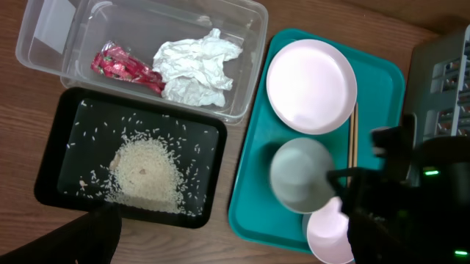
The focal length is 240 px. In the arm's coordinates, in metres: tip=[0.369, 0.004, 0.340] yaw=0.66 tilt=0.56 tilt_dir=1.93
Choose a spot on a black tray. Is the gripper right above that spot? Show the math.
Black tray: at (70, 160)
Going straight down, the gripper lands at: (199, 165)
Gap right in the picture ≈ -0.216 m
Gap up in the picture ≈ 0.007 m
Picture right, in the arm's axes = (cos(yaw), sin(yaw)) = (cos(0.66), sin(0.66)) = (0.790, 0.613)
Picture up, in the arm's axes = (-sin(yaw), cos(yaw)) = (-0.613, 0.790)
Move = gap right × picture right + gap up × picture up = -0.216 × (0.790, 0.613) + 0.007 × (-0.613, 0.790) = (-0.175, -0.127) m
Goal = tip + move = (0.369, 0.004) + (-0.175, -0.127) = (0.194, -0.123) m
Length of the move = √((-0.175)² + (-0.127)²) = 0.216 m
Lined up (within 0.02 m)? 0.216 ≥ 0.02, so no
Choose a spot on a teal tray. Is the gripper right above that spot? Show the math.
Teal tray: at (265, 224)
Going straight down, the gripper lands at: (199, 165)
Gap right in the picture ≈ 0.125 m
Gap up in the picture ≈ -0.110 m
Picture right, in the arm's axes = (cos(yaw), sin(yaw)) = (cos(0.66), sin(0.66)) = (0.790, 0.613)
Picture up, in the arm's axes = (-sin(yaw), cos(yaw)) = (-0.613, 0.790)
Move = gap right × picture right + gap up × picture up = 0.125 × (0.790, 0.613) + (-0.110) × (-0.613, 0.790) = (0.166, -0.010) m
Goal = tip + move = (0.369, 0.004) + (0.166, -0.010) = (0.535, -0.006) m
Length of the move = √(0.166² + (-0.010)²) = 0.166 m
Lined up (within 0.02 m)? 0.166 ≥ 0.02, so no
